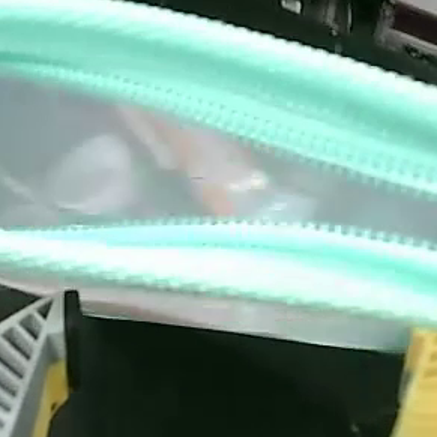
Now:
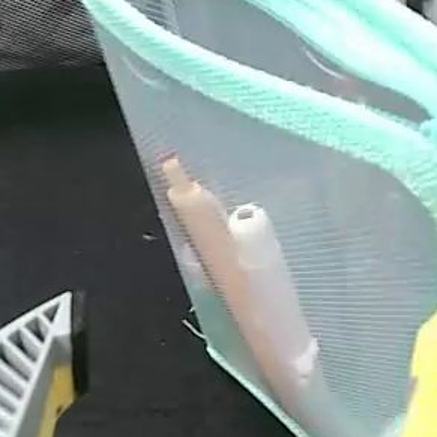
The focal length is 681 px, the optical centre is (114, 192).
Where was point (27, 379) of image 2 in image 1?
on the gripper
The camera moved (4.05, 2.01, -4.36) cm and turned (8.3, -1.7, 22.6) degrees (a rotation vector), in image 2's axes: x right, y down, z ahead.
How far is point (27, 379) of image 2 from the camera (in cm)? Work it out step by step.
Same point in image 1: it moves with the camera, so can't triangulate
Estimated depth ~ 10.4 cm
